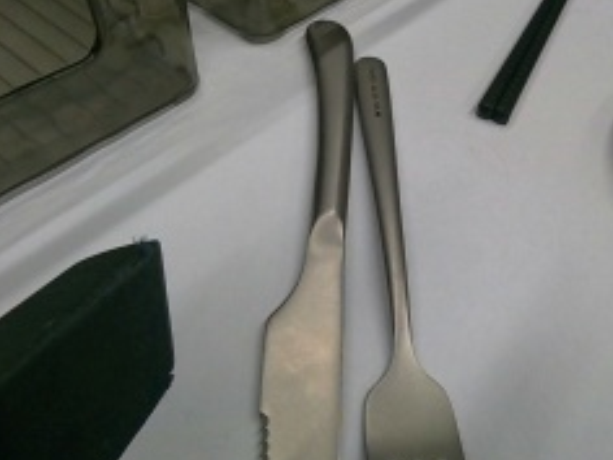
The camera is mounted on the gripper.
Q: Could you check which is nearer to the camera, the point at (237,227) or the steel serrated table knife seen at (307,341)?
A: The steel serrated table knife seen at (307,341).
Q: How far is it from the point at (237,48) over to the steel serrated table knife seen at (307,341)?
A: 135 millimeters.
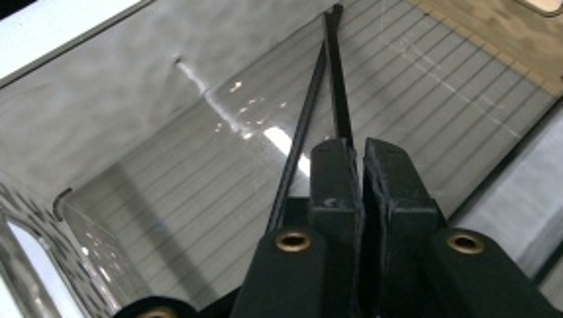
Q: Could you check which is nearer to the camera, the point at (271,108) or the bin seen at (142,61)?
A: The bin seen at (142,61).
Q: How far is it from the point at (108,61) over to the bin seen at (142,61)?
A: 16 millimeters.
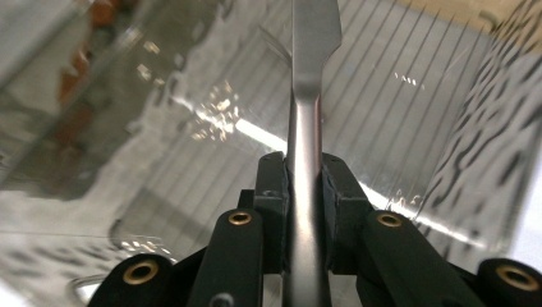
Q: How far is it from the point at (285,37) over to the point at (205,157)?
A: 102 millimeters.
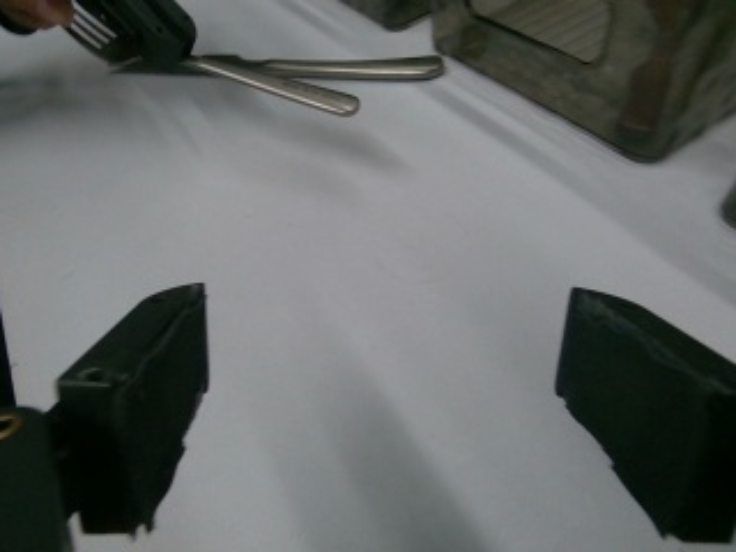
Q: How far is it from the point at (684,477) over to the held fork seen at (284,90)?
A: 222 millimeters.
